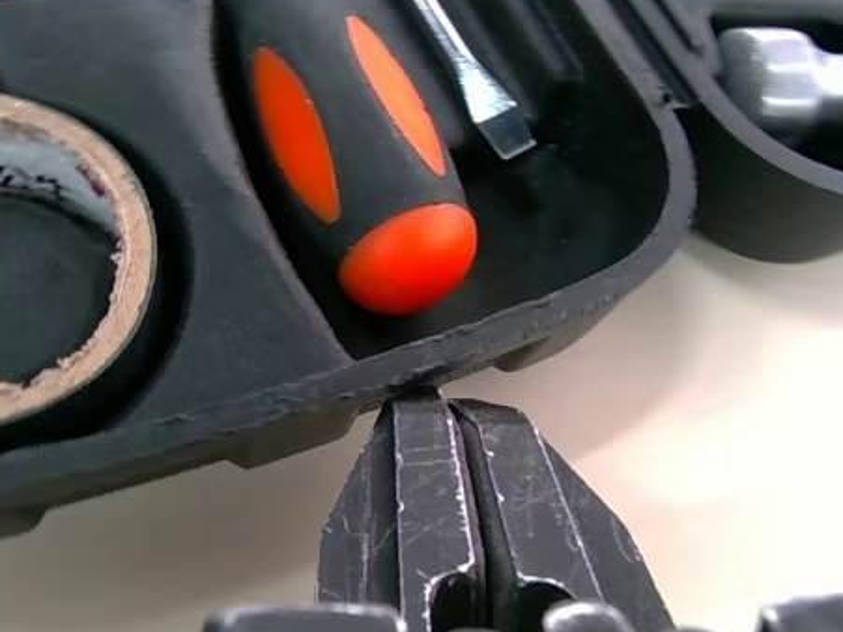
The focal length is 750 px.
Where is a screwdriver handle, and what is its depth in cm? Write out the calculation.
Location: (346, 158)
Edge pixels: (265, 152), (409, 80)
Span in the image = √((409 - 265)² + (152 - 80)²) = 161 px
Physical span ≈ 2.5 cm
Distance from the camera = focal length · physical span / span in the image = 750 · 2.5 / 161 = 11.6 cm
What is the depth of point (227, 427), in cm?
8.6
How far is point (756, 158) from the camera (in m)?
0.127
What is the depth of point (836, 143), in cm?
14.2
